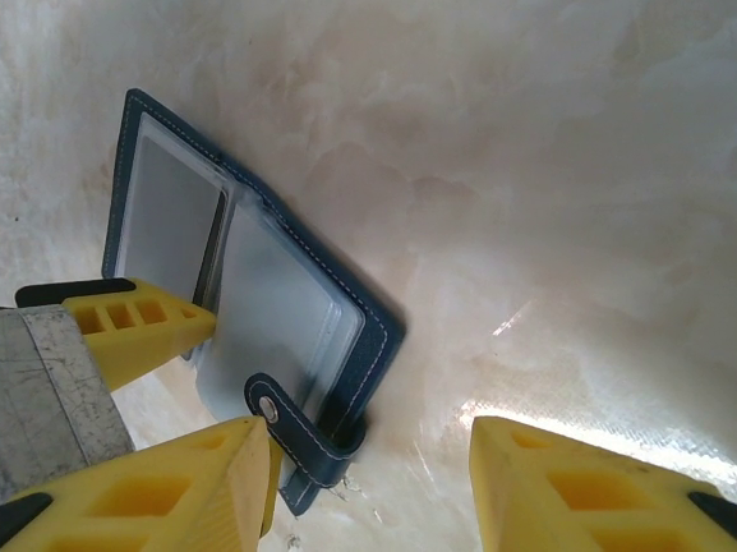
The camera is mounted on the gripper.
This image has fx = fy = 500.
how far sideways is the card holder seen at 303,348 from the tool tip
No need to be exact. 22 millimetres to the left
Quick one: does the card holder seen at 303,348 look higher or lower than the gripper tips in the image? higher
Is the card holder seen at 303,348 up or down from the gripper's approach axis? down
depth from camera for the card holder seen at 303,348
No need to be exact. approx. 174 millimetres
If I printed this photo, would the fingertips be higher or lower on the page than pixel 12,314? lower
